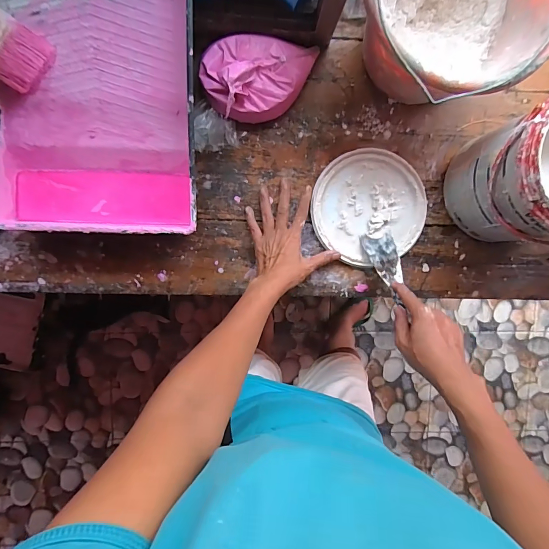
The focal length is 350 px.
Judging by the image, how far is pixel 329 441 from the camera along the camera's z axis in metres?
0.304

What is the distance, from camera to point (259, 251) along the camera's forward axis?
53.5 cm

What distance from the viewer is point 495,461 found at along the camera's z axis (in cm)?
34.1

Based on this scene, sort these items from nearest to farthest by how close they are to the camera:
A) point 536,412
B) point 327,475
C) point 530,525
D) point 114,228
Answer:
1. point 327,475
2. point 530,525
3. point 114,228
4. point 536,412

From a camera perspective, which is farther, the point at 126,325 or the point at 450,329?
the point at 126,325

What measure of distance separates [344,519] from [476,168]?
1.494 ft

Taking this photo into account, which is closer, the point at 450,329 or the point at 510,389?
the point at 450,329

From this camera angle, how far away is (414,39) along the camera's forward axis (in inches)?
20.00

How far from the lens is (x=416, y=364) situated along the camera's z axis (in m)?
0.416

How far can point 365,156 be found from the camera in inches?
21.52

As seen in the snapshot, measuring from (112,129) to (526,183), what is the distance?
1.712 feet

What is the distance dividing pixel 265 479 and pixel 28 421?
141.4 cm

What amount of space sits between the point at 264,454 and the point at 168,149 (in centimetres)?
41.1

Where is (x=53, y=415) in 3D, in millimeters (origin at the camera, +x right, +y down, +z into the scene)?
(-811, 517, 1295)

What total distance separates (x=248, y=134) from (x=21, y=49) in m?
0.301

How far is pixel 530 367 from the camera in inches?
54.91

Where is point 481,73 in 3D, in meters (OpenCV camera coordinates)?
(0.290, -0.282, 0.495)

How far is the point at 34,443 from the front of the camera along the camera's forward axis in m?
1.280

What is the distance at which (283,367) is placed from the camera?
1.313 m

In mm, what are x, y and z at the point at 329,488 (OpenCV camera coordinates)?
(36, 141, 233)

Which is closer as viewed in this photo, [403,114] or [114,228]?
[114,228]

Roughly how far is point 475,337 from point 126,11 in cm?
144.4

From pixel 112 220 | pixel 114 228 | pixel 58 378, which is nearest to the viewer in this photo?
pixel 114 228
